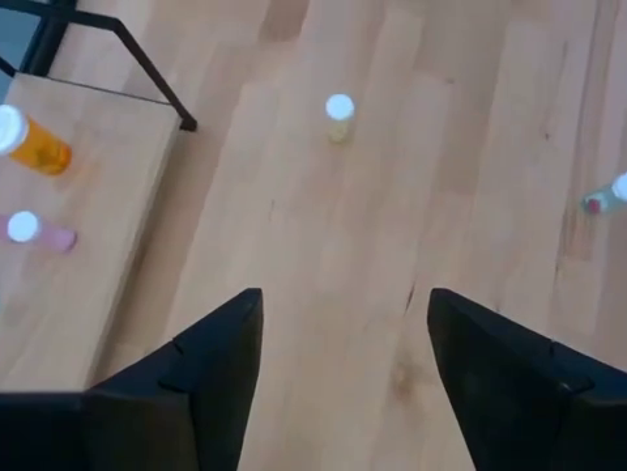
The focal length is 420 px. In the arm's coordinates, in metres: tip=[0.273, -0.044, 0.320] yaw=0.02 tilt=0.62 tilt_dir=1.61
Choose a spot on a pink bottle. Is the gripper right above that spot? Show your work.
Pink bottle: at (30, 229)
Spot straight below the gripper: (323, 344)
Gap right in the picture ≈ -0.252 m
Gap up in the picture ≈ 0.095 m
Picture right, in the arm's axes = (cos(yaw), sin(yaw)) = (cos(0.02), sin(0.02)) = (1.000, 0.020)
Picture up, in the arm's axes = (-sin(yaw), cos(yaw)) = (-0.020, 1.000)
Move = gap right · picture right + gap up · picture up = -0.252 · (1.000, 0.020) + 0.095 · (-0.020, 1.000) = (-0.254, 0.090) m
New position = tip + move = (0.273, -0.044) + (-0.254, 0.090) = (0.019, 0.046) m
Distance to move = √((-0.254)² + 0.090²) = 0.269 m
Lined up (within 0.02 m)? 0.269 ≥ 0.02, so no
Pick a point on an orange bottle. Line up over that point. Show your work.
Orange bottle: at (16, 138)
Spot straight below the gripper: (323, 344)
Gap right in the picture ≈ -0.268 m
Gap up in the picture ≈ 0.174 m
Picture right, in the arm's axes = (cos(yaw), sin(yaw)) = (cos(0.02), sin(0.02)) = (1.000, 0.020)
Picture up, in the arm's axes = (-sin(yaw), cos(yaw)) = (-0.020, 1.000)
Move = gap right · picture right + gap up · picture up = -0.268 · (1.000, 0.020) + 0.174 · (-0.020, 1.000) = (-0.271, 0.169) m
New position = tip + move = (0.273, -0.044) + (-0.271, 0.169) = (0.002, 0.125) m
Distance to move = √((-0.271)² + 0.169²) = 0.319 m
Lined up already (within 0.02 m)? 0.319 ≥ 0.02, so no
